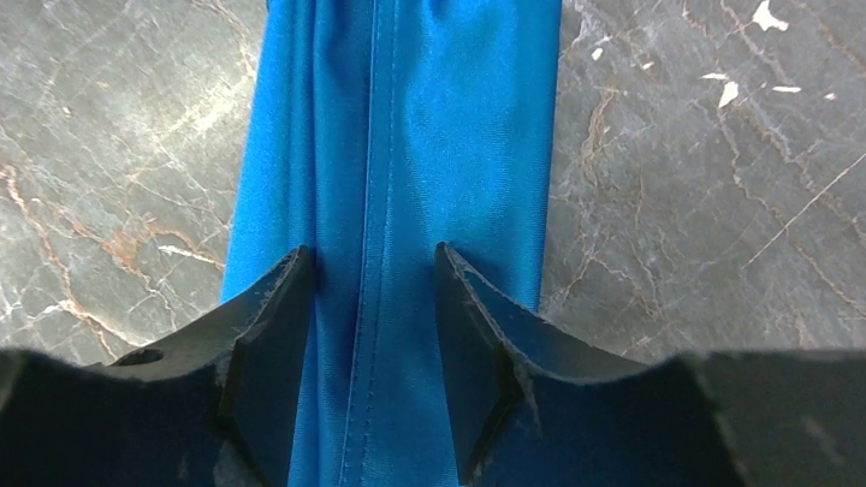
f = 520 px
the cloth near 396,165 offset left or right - right by 0.7 cm
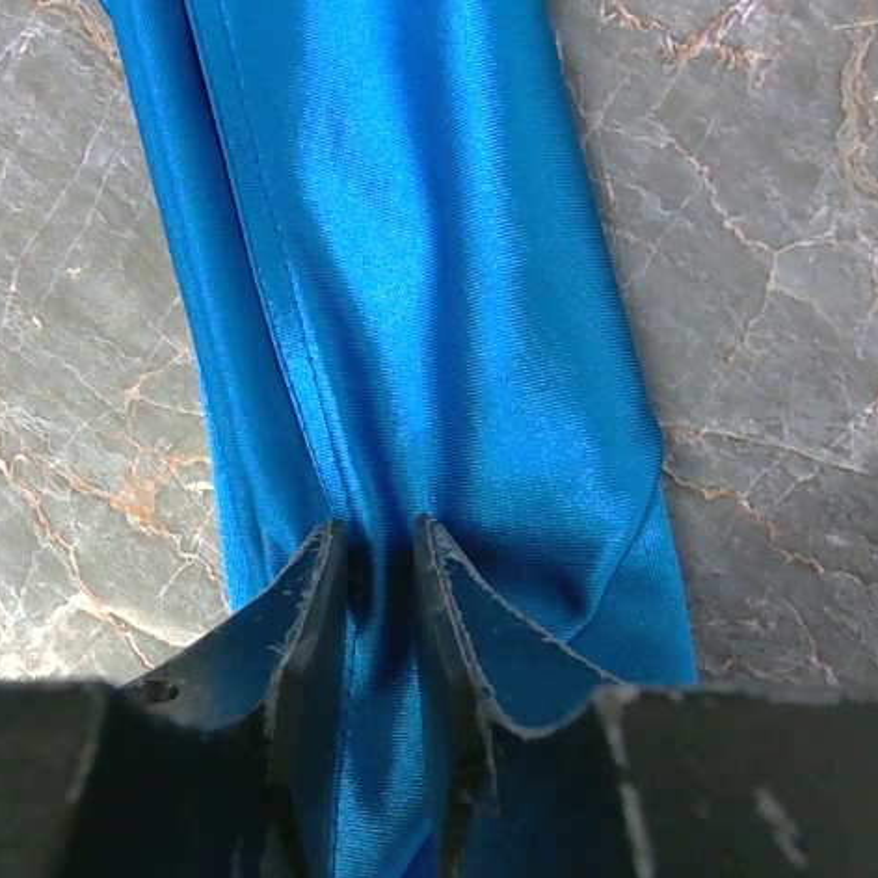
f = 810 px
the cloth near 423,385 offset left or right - right by 0.8 cm
